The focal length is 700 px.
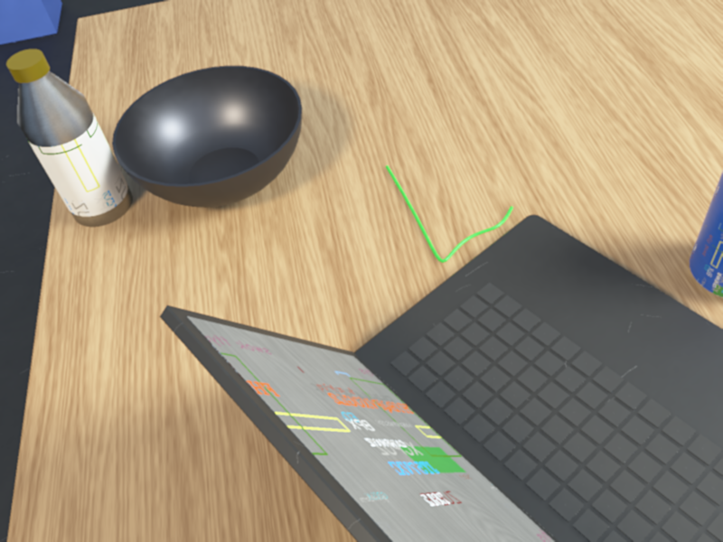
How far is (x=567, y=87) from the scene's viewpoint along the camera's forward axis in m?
0.756

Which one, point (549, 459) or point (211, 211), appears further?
point (211, 211)

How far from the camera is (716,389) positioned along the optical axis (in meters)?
0.496

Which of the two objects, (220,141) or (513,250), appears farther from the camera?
(220,141)

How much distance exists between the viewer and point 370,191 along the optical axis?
0.682m

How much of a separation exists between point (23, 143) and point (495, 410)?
1.934 m

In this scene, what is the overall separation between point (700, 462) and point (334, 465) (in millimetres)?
273

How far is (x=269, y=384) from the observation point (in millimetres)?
373

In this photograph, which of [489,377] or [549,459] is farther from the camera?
[489,377]

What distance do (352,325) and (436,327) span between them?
2.84 inches

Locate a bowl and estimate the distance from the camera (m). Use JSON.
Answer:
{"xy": [210, 135], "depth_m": 0.749}

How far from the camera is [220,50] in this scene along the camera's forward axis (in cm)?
87.7

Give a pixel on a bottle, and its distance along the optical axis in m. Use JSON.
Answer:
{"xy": [69, 142], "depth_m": 0.616}

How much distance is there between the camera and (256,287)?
618 millimetres

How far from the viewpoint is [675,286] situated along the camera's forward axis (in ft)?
1.875

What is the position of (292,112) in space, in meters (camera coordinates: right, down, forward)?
(-0.069, -0.159, 0.703)

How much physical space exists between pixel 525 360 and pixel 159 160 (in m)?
0.421

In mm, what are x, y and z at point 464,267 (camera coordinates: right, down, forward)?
(87, -3, 592)

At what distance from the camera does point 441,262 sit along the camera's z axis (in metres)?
0.613

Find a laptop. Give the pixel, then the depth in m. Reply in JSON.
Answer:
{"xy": [498, 405], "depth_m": 0.505}
